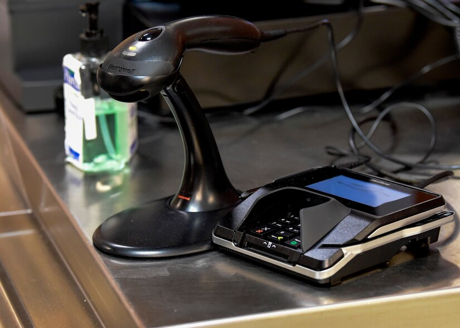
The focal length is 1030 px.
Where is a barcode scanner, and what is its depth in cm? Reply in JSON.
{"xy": [202, 152], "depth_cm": 105.2}
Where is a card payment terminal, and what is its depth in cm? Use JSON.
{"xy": [331, 223], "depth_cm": 94.7}
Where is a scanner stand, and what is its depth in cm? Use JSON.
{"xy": [189, 200], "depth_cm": 105.6}
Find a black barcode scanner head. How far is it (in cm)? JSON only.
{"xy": [167, 53], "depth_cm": 97.5}
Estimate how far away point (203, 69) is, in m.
1.397
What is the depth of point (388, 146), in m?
1.342
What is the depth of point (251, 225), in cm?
97.7
